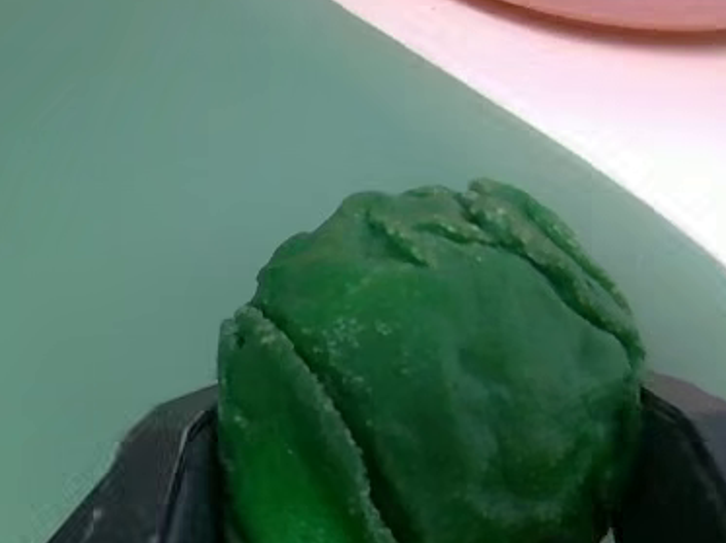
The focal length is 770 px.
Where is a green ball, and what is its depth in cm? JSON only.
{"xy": [429, 415], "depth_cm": 7.0}
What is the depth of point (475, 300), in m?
0.07
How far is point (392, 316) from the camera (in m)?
0.07
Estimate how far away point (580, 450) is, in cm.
7.6
